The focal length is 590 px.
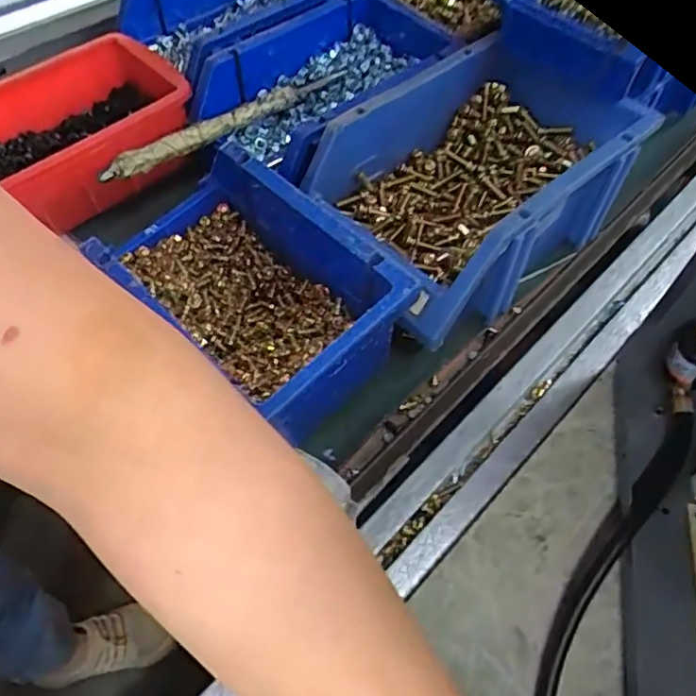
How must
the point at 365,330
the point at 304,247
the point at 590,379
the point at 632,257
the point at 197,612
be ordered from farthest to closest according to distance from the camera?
the point at 632,257
the point at 590,379
the point at 304,247
the point at 365,330
the point at 197,612

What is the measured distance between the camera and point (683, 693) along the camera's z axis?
0.268 m

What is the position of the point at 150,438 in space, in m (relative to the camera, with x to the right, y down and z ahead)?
(-0.057, 0.026, 0.170)

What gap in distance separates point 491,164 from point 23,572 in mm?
762

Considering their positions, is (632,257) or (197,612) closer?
(197,612)

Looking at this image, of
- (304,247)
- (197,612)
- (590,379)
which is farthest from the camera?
(590,379)

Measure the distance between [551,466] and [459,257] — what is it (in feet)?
0.418

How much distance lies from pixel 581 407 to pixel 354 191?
0.610ft

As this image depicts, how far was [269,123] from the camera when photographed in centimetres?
40.4

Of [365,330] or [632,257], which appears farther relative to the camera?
[632,257]

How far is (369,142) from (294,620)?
0.270 m

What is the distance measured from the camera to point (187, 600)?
0.572 ft

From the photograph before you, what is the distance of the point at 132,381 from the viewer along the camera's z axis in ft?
0.566

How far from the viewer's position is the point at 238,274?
339mm

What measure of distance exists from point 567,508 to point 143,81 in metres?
0.390

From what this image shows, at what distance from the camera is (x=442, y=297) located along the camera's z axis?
28.8 centimetres

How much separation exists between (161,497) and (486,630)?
0.626 ft

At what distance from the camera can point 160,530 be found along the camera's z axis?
0.169 meters

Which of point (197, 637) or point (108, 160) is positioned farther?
point (108, 160)

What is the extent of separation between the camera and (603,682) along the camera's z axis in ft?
0.900

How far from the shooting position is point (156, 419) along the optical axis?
17.1 centimetres

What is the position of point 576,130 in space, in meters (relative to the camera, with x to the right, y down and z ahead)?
(0.138, -0.131, 0.359)

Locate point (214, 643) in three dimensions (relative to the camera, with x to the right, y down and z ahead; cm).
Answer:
(-4.0, 8.9, 17.8)
